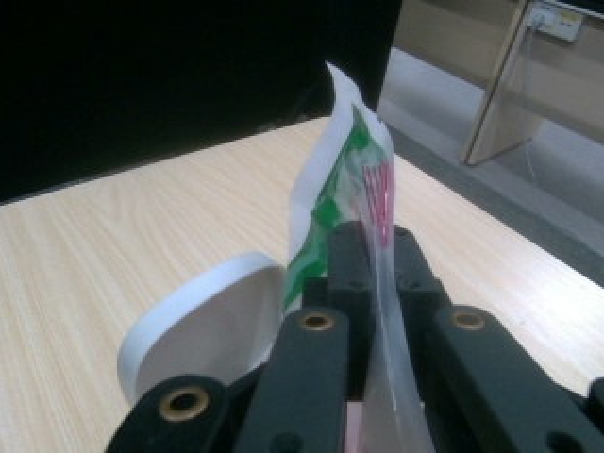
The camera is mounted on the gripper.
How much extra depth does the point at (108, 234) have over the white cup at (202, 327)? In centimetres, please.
26.4 cm.

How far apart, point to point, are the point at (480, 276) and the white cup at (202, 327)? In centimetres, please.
33.9 cm.

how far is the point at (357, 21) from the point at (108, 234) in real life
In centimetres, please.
103.3 cm.

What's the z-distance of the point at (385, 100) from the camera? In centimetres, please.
229.9 cm.

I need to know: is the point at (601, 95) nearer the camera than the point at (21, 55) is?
No.

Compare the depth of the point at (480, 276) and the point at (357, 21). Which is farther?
The point at (357, 21).

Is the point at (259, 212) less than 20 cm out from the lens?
No.

